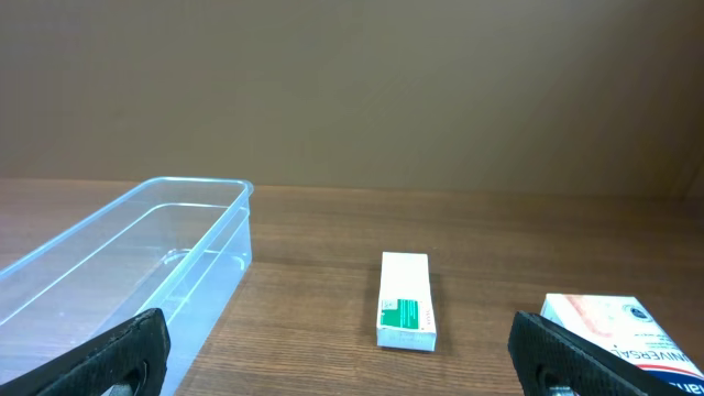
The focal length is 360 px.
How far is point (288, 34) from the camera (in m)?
0.54
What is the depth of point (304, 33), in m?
0.53
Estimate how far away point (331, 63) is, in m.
0.55
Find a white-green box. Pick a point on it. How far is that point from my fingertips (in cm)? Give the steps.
Where the fingertips would meet: at (348, 327), depth ≈ 9.5 cm
White-green box: at (407, 331), depth ≈ 30.7 cm
Ahead = object depth - fingertip depth = 30.7 - 9.5 = 21.2 cm
Right of the fingertips ≈ 5.1 cm
Down from the fingertips ≈ 8.2 cm
Total distance = √(ahead² + right² + down²) = √(21.2² + 5.1² + 8.2²) = 23.3 cm
